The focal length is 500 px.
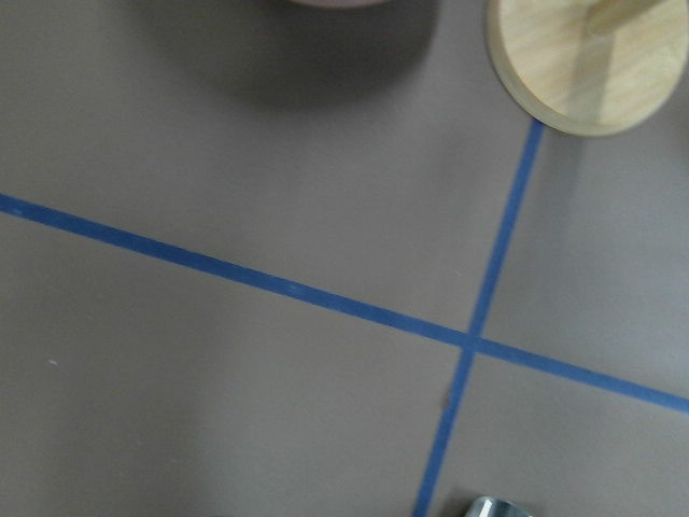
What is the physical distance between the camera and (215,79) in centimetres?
30.7

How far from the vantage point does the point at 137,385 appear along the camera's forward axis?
29.4 centimetres

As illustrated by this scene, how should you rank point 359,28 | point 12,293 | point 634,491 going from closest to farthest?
point 12,293 → point 359,28 → point 634,491

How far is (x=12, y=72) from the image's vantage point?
0.289 meters

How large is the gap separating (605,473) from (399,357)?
0.551ft

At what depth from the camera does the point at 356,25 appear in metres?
0.323

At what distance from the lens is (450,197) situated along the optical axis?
1.081ft

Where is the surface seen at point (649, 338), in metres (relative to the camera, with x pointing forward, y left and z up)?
(0.350, -0.214, -0.058)

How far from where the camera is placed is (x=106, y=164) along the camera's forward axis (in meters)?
0.296

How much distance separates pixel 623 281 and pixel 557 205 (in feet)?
0.239

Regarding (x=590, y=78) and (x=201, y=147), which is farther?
(x=590, y=78)

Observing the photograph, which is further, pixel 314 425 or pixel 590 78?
pixel 590 78

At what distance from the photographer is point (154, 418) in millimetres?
295

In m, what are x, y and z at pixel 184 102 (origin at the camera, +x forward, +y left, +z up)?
(0.304, 0.098, 0.094)

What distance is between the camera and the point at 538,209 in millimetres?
340

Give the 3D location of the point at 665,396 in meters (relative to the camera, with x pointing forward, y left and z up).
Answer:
(0.351, -0.226, -0.099)

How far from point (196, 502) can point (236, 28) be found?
0.290 meters

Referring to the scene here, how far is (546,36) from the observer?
1.082ft

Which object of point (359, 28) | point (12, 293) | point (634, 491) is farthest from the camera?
point (634, 491)

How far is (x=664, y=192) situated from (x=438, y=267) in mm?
179

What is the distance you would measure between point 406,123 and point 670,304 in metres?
0.228

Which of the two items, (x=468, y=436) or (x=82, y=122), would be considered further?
(x=468, y=436)

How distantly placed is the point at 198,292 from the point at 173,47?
0.493 feet
